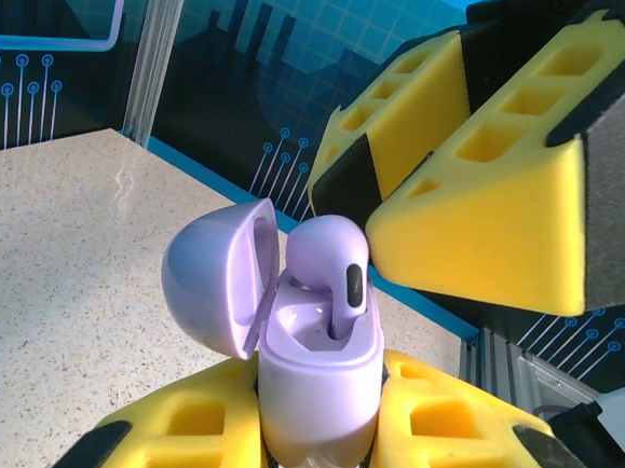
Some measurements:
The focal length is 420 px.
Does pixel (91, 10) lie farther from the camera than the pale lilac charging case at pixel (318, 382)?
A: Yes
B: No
A
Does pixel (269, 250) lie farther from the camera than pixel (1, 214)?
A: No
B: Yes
A
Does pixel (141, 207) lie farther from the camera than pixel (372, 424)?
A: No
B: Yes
B
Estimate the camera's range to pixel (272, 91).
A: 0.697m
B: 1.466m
A
